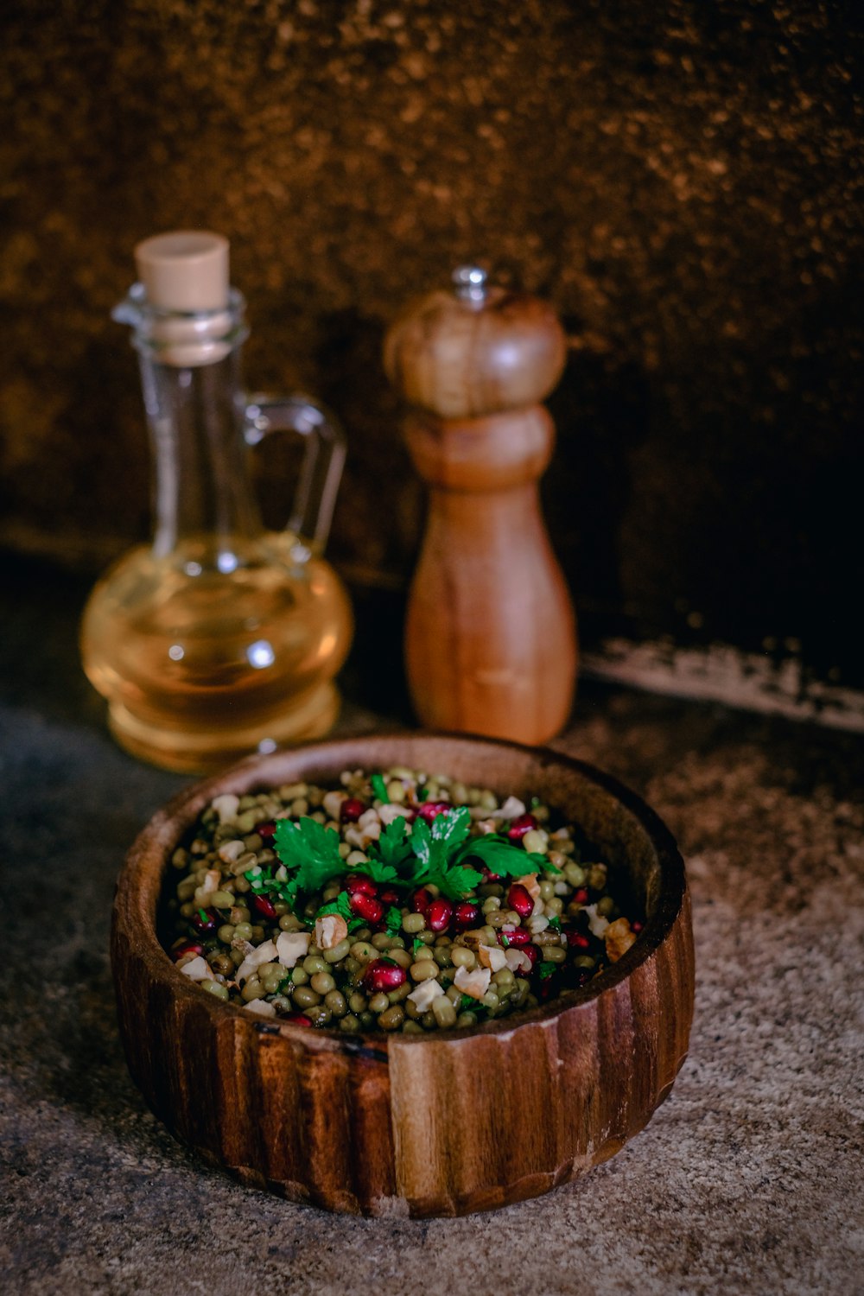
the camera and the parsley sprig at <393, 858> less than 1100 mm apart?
yes
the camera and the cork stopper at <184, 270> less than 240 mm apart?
no
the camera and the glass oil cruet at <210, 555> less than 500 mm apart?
no
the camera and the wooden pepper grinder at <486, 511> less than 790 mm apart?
yes
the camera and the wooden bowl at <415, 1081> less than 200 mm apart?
no
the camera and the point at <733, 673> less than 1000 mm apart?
yes
